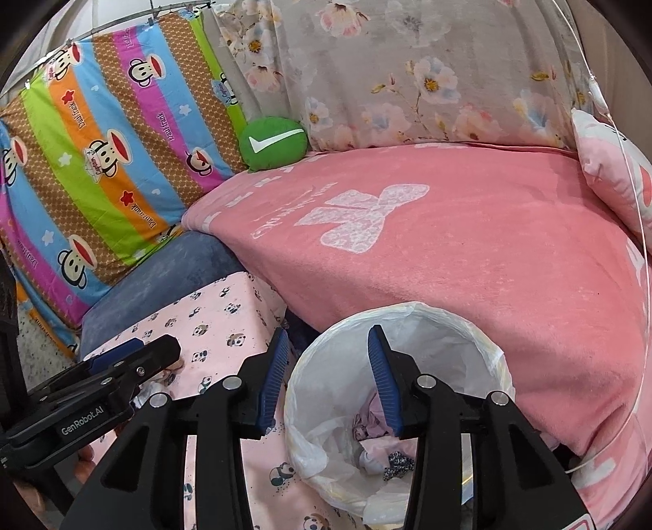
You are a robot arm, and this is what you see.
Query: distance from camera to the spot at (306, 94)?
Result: around 0.912m
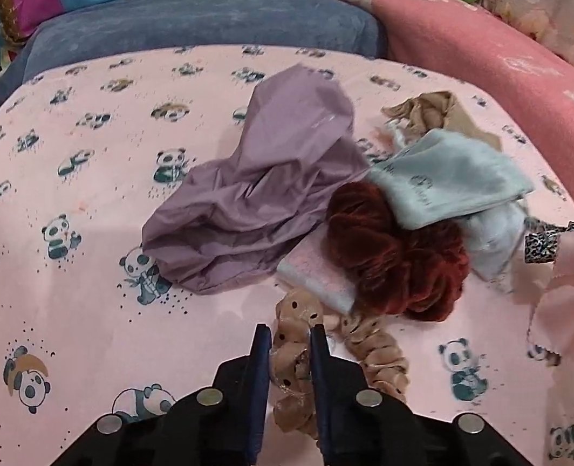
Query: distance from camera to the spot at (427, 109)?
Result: around 0.225m
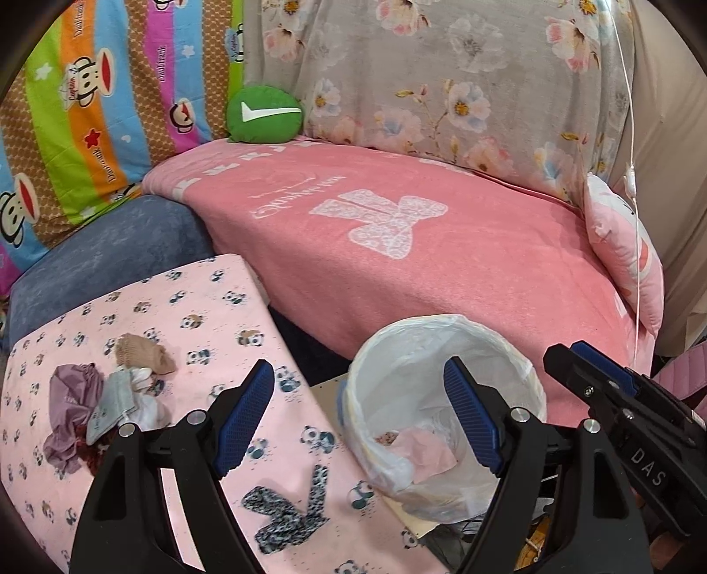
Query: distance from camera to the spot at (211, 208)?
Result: around 0.563m
